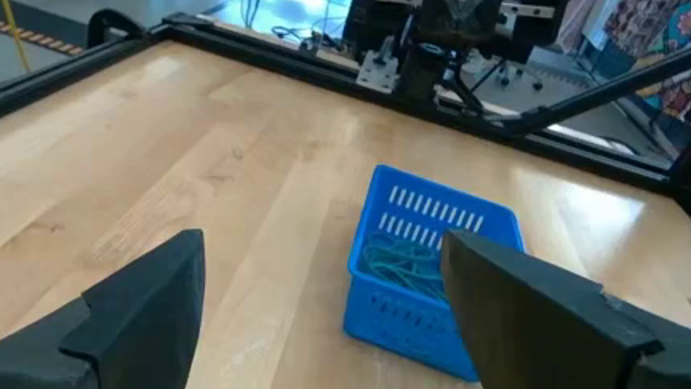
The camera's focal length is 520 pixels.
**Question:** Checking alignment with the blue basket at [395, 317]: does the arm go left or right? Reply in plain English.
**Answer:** The lateral correction needed for the blue basket is to the right.

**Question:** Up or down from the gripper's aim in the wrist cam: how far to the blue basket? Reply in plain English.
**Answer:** Aligning the fingers with the blue basket, as seen in the wrist camera, takes a vertical move of 12.6 cm down.

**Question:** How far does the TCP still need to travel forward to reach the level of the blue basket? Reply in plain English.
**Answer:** In the pointing direction, the distance still to close between the jaws and the blue basket is 15.5 cm.

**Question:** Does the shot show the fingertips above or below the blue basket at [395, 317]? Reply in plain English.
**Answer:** In the shot, the fingertips are above the blue basket at [395, 317].

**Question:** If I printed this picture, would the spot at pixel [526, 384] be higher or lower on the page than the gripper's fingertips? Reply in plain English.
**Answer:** The spot at pixel [526, 384] is lower in the picture.

